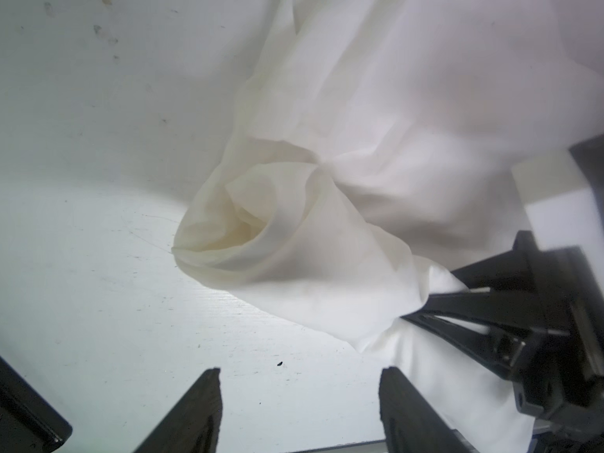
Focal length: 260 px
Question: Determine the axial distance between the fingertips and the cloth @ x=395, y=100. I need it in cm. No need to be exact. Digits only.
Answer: 14

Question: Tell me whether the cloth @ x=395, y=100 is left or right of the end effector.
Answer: right

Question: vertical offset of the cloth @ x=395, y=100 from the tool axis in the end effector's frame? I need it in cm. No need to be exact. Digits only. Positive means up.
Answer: 8

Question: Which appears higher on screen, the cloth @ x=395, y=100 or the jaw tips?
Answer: the cloth @ x=395, y=100

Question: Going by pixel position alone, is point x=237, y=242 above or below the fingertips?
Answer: above

